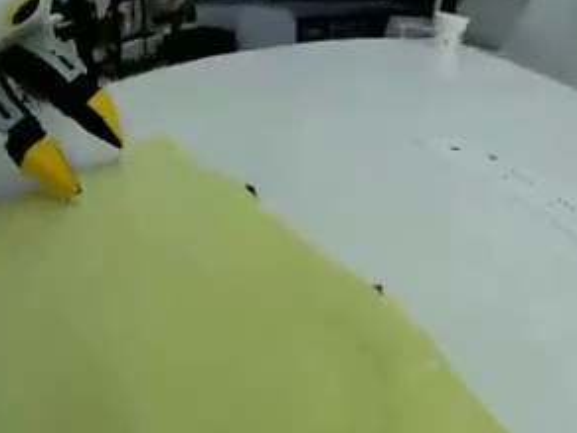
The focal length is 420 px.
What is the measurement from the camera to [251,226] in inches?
9.34

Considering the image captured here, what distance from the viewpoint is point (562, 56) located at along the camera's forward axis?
1.904 m

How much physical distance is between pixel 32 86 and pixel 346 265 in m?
0.269

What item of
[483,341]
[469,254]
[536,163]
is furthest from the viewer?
[536,163]

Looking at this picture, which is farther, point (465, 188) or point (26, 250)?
point (465, 188)

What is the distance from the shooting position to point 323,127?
373 mm

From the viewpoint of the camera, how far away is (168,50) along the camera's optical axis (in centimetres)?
263.8

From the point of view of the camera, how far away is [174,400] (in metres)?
0.145

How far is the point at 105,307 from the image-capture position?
189 mm

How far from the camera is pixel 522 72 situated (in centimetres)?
72.6

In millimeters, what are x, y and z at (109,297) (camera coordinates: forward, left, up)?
(195, 91, -36)

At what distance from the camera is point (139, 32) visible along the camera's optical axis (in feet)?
13.750

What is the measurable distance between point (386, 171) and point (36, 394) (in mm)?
261

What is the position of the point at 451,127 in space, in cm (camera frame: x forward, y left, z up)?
(39.1, -15.6, 9.5)

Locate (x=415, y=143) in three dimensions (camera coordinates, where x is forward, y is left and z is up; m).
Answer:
(0.350, -0.107, 0.067)

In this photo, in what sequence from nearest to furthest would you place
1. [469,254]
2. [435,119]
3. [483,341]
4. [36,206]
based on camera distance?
1. [483,341]
2. [469,254]
3. [36,206]
4. [435,119]

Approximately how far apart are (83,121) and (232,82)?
0.252 meters

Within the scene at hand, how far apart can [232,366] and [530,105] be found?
1.801ft

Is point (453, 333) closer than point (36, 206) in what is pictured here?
Yes

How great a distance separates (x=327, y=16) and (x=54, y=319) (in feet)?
7.174

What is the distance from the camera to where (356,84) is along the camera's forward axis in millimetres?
502

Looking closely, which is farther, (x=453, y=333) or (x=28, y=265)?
(x=28, y=265)

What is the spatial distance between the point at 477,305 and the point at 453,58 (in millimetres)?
673
